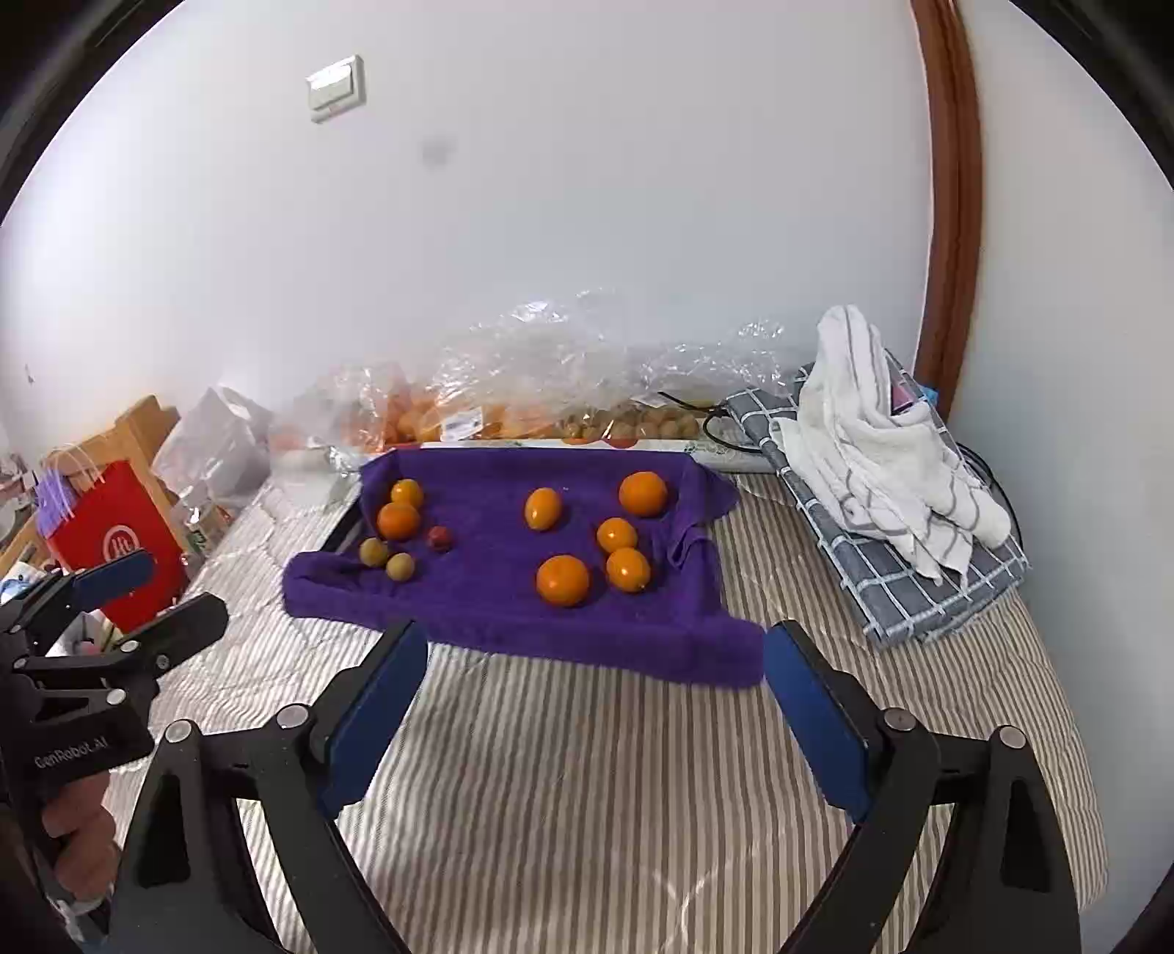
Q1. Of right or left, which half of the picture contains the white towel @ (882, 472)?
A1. right

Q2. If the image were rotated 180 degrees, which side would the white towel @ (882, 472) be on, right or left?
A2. left

